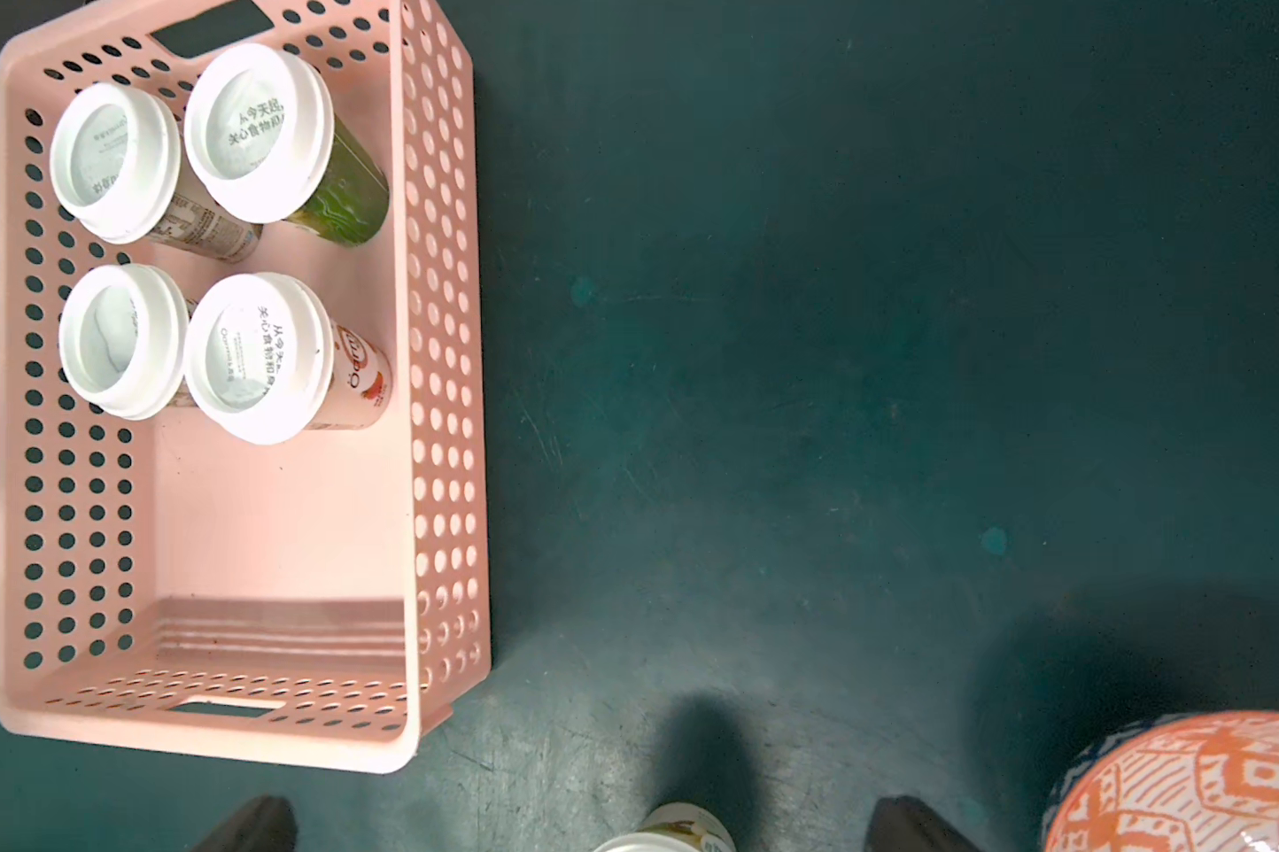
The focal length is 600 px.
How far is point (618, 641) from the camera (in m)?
0.288
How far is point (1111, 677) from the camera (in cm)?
22.8
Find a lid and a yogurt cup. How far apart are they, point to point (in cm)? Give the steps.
Lid: at (259, 107), depth ≈ 28.3 cm
Yogurt cup: at (282, 373), depth ≈ 26.1 cm
Gap in the image plane ≈ 12.4 cm
Depth gap = 28.3 - 26.1 = 2.2 cm
Distance = √(gap in the image plane² + depth gap²) = √(12.4² + 2.2²) = 12.6 cm
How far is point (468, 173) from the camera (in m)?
0.302
